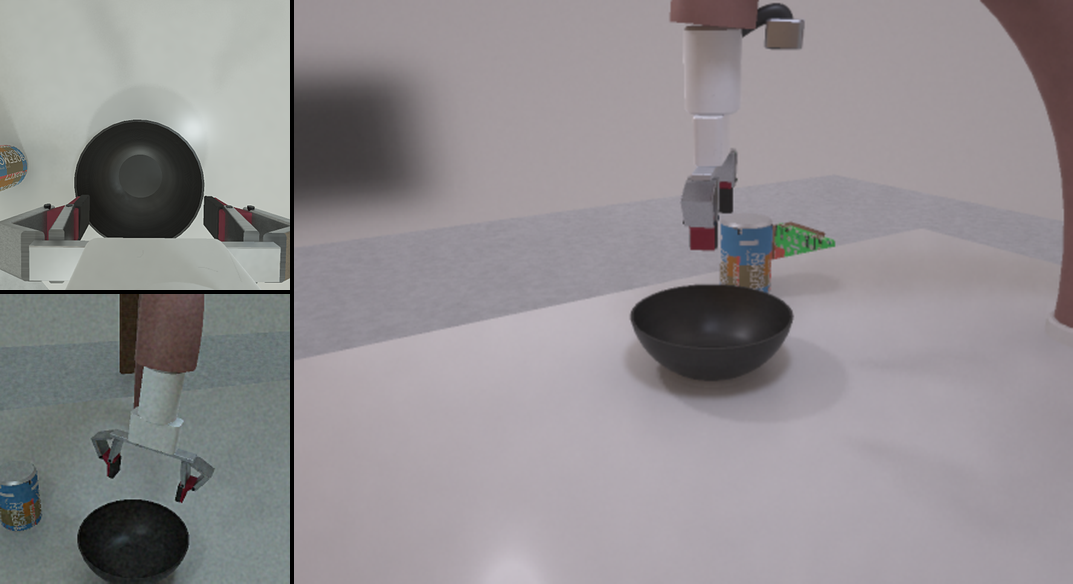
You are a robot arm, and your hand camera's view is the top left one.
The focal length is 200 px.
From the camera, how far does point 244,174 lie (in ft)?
1.05

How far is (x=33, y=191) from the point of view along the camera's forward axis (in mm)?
336

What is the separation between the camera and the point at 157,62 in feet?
1.04

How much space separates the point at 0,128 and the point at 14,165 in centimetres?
8.6

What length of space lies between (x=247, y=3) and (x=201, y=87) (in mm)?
143

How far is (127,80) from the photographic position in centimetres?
32.0

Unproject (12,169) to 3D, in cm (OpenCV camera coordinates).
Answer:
(-20.5, 3.7, 29.5)

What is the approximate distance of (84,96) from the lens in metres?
0.32

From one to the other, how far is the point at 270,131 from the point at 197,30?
0.20 m

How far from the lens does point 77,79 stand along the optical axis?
324 millimetres

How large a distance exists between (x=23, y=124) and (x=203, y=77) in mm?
314

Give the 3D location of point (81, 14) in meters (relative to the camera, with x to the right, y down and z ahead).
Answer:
(-0.104, -0.216, 0.318)

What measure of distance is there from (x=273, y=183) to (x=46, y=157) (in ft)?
1.24

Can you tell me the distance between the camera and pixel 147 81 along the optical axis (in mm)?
319

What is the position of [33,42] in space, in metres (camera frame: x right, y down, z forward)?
(-0.189, -0.174, 0.323)

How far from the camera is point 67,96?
32.5cm

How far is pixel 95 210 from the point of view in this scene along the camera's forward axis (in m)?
0.29
